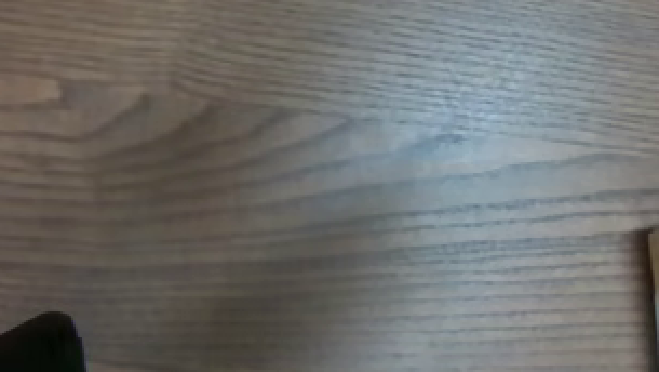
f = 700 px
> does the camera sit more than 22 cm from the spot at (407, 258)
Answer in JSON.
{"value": true}
